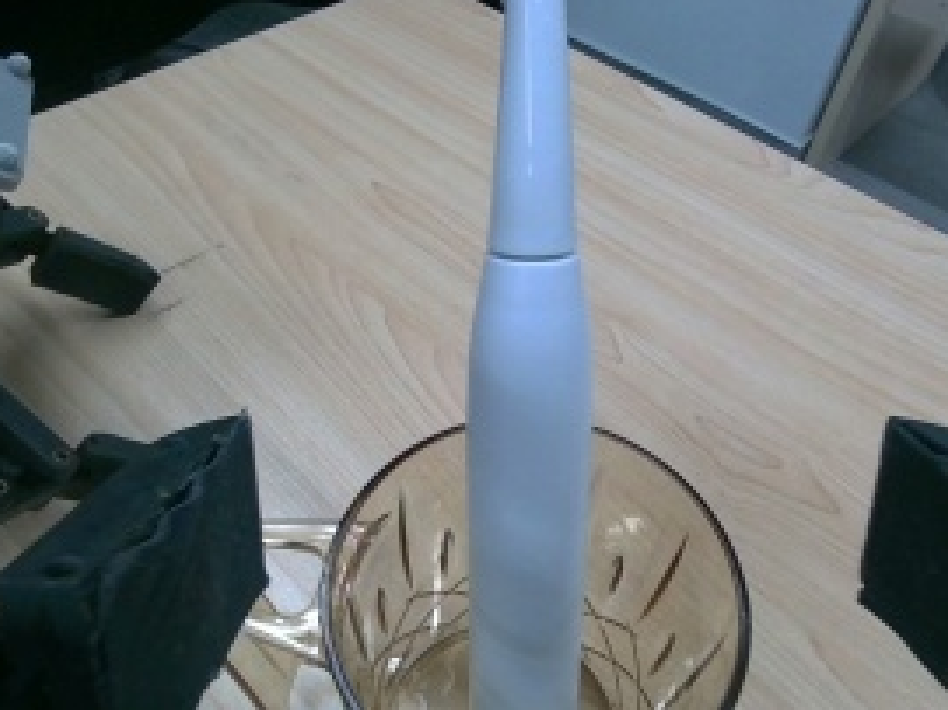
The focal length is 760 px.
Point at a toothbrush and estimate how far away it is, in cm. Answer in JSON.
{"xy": [522, 421], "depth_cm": 13.4}
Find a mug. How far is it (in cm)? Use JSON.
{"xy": [676, 592], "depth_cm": 16.5}
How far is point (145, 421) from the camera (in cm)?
27.6
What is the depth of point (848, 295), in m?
0.343
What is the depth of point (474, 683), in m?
0.169
